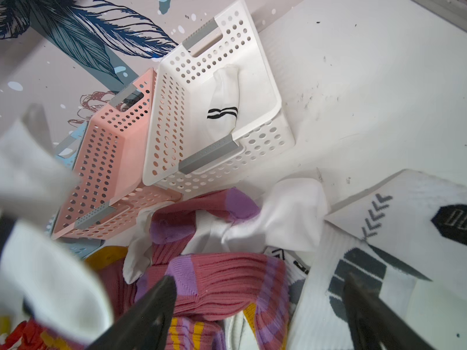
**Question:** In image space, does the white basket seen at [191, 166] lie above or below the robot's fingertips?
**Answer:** Above.

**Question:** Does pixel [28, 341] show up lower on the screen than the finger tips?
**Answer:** Yes.

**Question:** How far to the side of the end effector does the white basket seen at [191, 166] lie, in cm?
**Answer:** 8.4 centimetres left.

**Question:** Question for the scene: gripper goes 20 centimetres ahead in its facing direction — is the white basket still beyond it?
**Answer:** No.

